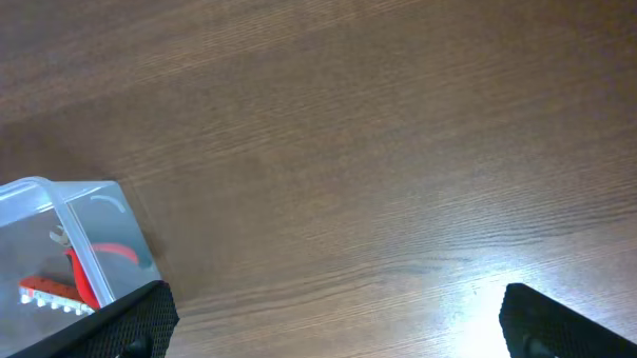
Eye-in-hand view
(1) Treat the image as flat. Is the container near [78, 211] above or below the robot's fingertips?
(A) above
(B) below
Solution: A
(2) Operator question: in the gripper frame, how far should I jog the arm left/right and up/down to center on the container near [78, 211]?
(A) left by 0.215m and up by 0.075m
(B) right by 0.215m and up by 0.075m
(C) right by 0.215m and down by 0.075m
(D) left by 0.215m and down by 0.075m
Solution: D
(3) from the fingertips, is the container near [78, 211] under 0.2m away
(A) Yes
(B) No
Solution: B
